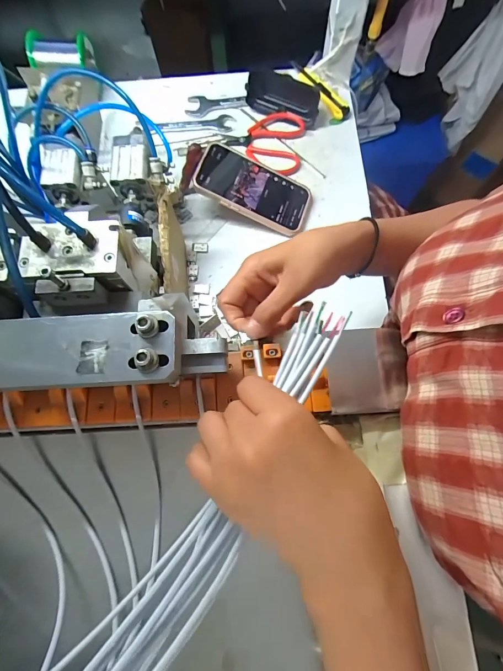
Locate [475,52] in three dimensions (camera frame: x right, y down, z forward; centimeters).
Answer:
(50.0, -63.0, 72.2)

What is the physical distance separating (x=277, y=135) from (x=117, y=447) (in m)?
0.467

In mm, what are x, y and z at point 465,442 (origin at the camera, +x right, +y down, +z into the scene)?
(115, 57, 173)

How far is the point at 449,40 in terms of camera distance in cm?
70.9

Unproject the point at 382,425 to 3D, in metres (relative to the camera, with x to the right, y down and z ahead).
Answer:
(0.098, 0.067, 0.242)

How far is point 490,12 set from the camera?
0.657 m

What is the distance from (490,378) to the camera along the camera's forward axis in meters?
0.163

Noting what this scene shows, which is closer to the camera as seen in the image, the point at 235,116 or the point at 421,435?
the point at 421,435

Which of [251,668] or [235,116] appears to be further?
[235,116]

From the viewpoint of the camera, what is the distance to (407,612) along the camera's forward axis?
138 mm

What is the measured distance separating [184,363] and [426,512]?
0.175 m

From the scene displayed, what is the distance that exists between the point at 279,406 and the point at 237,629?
17.3cm

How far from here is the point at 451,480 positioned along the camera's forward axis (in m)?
0.175

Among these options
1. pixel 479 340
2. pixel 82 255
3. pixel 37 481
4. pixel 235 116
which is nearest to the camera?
pixel 479 340

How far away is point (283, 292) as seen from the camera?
0.801 feet

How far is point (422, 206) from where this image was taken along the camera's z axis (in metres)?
1.033

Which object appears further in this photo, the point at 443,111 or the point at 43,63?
the point at 443,111

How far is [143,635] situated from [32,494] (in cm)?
13.2

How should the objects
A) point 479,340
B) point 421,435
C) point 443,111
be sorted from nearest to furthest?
point 479,340 → point 421,435 → point 443,111

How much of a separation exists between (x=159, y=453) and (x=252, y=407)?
0.389 ft

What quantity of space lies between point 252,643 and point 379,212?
59.5 cm

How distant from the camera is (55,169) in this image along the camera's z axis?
350mm

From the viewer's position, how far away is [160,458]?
25.2 centimetres
